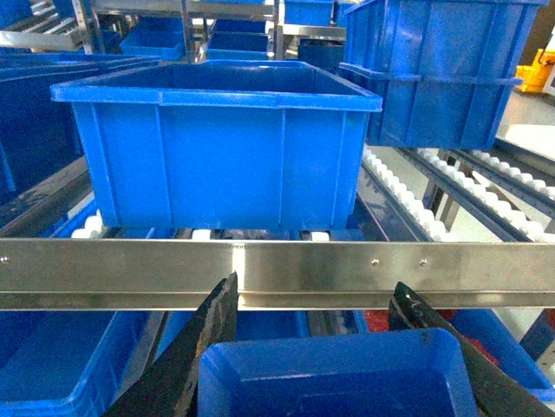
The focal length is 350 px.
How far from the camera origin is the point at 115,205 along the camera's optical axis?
1.371 ft

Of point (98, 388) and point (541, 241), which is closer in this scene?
point (541, 241)

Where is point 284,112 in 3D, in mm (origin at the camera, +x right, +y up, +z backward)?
(-1, 108, -364)

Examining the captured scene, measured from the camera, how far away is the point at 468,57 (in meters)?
0.764

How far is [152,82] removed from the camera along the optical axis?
0.641 meters

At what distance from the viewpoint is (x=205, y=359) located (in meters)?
0.060

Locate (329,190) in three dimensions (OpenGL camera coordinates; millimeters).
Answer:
(52, 31, -417)

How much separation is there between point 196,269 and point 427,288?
0.270 m

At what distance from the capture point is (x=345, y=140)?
38.9 cm

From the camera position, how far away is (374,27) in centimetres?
80.0

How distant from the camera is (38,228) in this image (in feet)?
1.435

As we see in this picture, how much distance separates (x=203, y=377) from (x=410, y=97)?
0.855 metres

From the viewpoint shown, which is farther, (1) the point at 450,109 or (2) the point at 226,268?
(1) the point at 450,109

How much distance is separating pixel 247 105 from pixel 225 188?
10.2 cm

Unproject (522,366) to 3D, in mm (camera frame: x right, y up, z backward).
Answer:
(509, -320, -749)

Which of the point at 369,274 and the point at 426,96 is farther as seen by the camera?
the point at 426,96

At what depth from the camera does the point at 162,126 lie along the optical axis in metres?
0.372

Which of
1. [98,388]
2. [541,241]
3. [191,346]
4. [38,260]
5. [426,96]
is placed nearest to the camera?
[191,346]

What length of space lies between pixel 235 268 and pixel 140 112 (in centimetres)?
19.2

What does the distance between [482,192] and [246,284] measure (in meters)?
0.468

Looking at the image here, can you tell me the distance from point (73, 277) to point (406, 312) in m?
0.390

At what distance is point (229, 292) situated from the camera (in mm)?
107

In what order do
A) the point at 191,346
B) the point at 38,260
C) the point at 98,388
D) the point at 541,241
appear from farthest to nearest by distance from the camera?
the point at 98,388 → the point at 541,241 → the point at 38,260 → the point at 191,346
